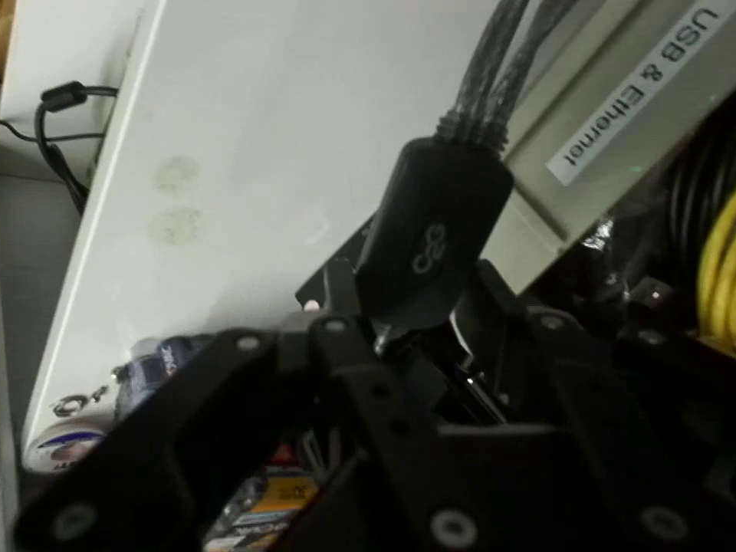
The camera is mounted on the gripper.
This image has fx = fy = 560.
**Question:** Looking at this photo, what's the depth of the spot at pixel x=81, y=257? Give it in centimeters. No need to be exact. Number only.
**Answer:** 22

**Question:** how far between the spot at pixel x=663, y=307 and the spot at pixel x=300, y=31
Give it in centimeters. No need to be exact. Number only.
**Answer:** 19

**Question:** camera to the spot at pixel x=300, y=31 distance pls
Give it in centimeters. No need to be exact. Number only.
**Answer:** 20

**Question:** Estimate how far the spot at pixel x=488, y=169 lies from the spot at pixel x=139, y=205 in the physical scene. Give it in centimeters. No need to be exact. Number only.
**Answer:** 14

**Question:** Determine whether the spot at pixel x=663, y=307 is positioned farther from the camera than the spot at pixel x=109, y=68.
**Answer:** No

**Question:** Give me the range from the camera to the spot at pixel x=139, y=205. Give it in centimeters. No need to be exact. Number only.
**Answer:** 22

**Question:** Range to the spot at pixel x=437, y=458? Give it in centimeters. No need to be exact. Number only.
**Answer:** 8

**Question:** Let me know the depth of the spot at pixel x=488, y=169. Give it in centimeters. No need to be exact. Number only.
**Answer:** 15

